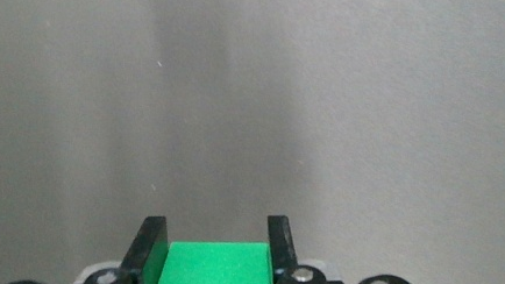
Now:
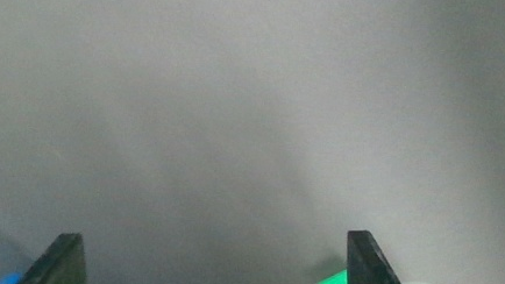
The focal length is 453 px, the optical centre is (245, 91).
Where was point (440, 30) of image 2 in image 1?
out of view
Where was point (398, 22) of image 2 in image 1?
out of view
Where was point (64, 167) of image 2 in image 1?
out of view
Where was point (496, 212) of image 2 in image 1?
out of view
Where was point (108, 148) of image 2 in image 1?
out of view
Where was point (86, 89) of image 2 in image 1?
out of view
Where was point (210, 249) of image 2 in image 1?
out of view
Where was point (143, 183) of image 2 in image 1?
out of view
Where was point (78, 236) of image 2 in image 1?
on the gripper
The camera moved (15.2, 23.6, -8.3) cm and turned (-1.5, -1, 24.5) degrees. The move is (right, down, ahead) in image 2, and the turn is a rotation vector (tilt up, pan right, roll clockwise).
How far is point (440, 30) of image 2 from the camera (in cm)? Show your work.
Same point in image 1: out of view, so can't triangulate
Depth by eye: about 36.8 cm
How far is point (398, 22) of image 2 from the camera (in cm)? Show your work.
Same point in image 1: out of view, so can't triangulate
Depth by eye: about 36.8 cm
